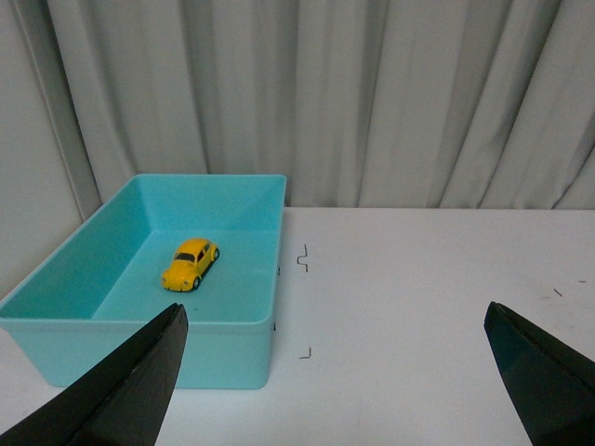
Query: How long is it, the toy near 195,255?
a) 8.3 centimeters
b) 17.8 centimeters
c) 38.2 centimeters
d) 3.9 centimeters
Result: a) 8.3 centimeters
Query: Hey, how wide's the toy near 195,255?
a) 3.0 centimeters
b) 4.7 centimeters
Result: b) 4.7 centimeters
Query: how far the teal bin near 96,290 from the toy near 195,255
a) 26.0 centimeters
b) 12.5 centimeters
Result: b) 12.5 centimeters
